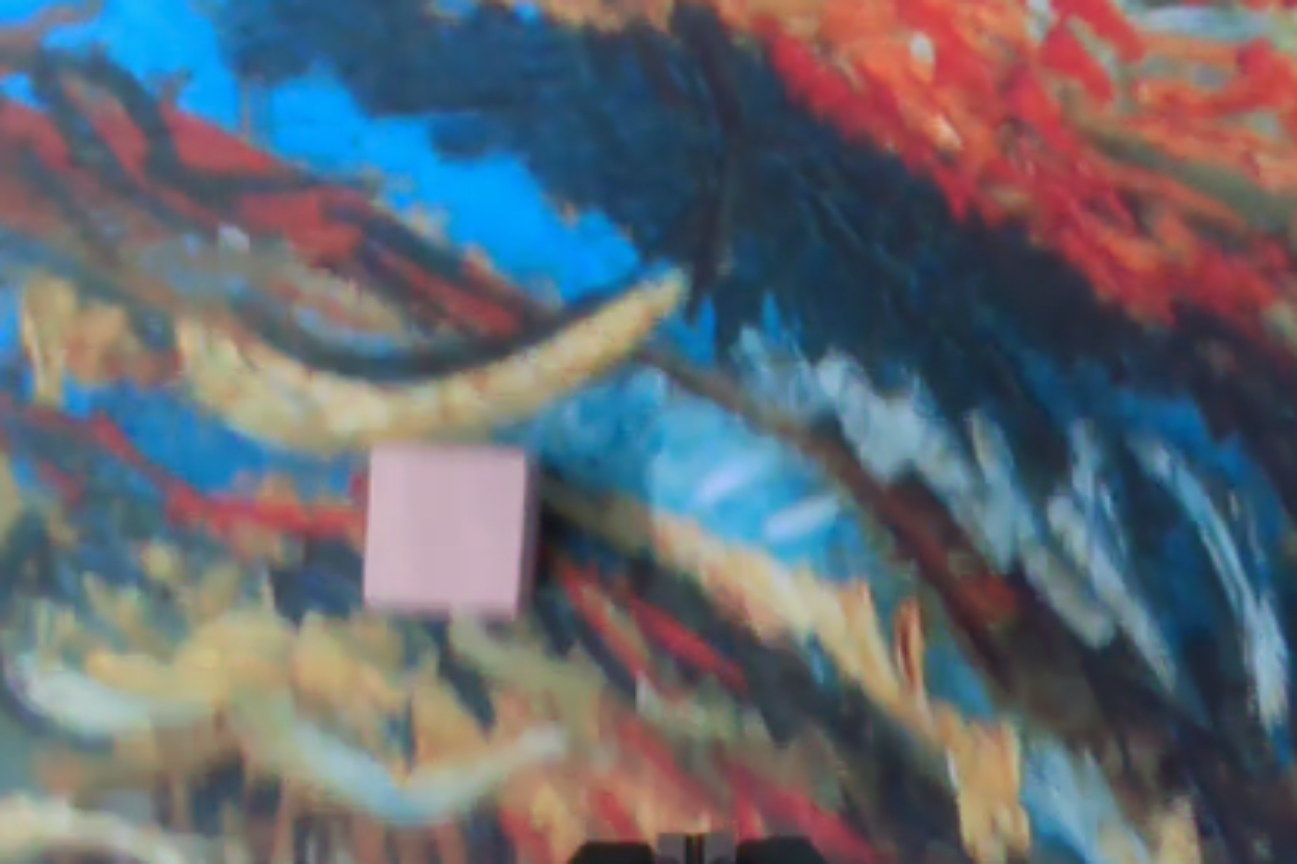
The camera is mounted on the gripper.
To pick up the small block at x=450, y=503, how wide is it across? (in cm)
3.2 cm

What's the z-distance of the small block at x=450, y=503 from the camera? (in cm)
26.7 cm

